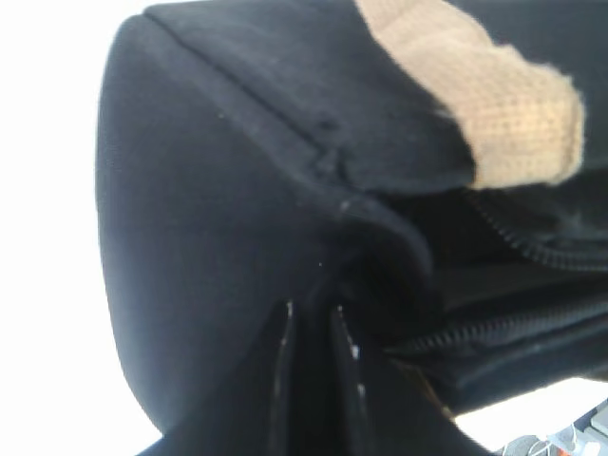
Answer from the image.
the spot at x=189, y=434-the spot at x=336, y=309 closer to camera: spot at x=189, y=434
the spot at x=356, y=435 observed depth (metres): 0.066
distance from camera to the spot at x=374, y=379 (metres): 0.082
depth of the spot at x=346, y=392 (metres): 0.079
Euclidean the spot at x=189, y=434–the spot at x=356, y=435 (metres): 0.023
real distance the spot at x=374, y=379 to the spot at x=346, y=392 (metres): 0.007
